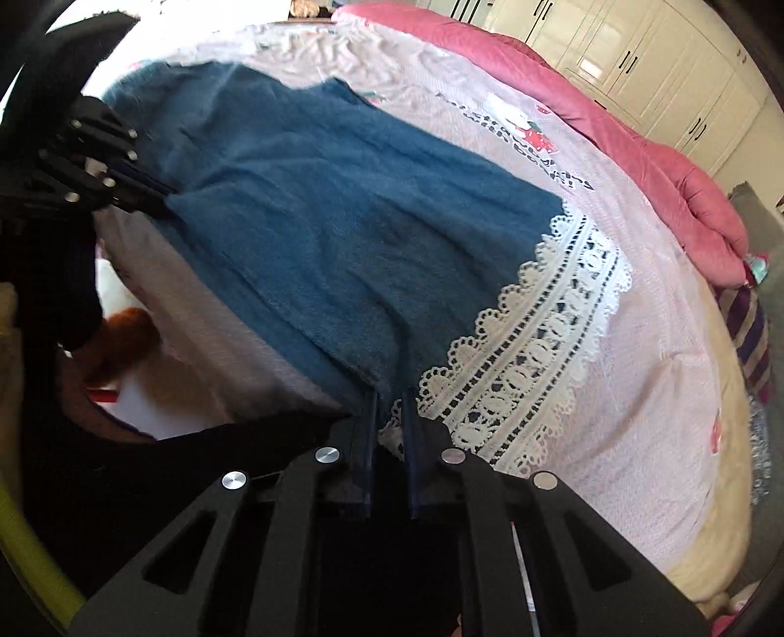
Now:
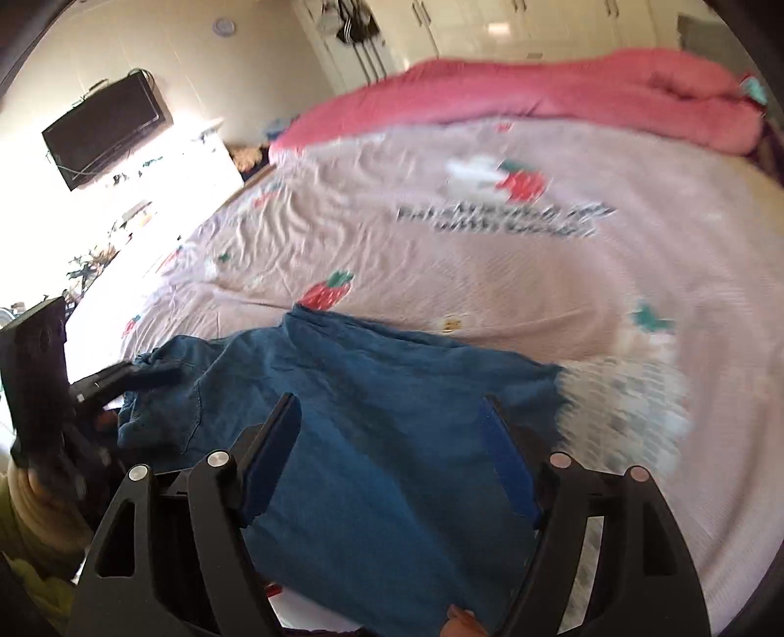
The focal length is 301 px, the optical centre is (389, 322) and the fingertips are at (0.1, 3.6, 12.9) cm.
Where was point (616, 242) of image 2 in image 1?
[586, 202]
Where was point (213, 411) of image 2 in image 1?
[211, 126]
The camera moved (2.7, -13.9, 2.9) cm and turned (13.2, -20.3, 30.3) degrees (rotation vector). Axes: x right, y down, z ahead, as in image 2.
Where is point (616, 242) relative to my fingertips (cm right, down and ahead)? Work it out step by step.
In image 1: (586, 202)
Lens distortion: too large to triangulate
Estimated depth ≈ 20.9 cm
Right of the camera ≈ 20.7 cm
Down from the camera ≈ -7.3 cm
Offset = (right, down, depth) − fingertips = (20.7, -7.3, 20.9) − (0.1, 3.6, 12.9) = (20.6, -10.9, 8.0) cm
Between the fingers? no
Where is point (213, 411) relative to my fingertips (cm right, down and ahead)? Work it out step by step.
In image 1: (211, 126)
Lens distortion: too large to triangulate
Estimated depth ≈ 23.9 cm
Right of the camera ≈ -16.5 cm
Down from the camera ≈ 8.3 cm
Offset = (right, down, depth) − fingertips = (-16.5, 8.3, 23.9) − (0.1, 3.6, 12.9) = (-16.6, 4.7, 11.0) cm
Between the fingers? no
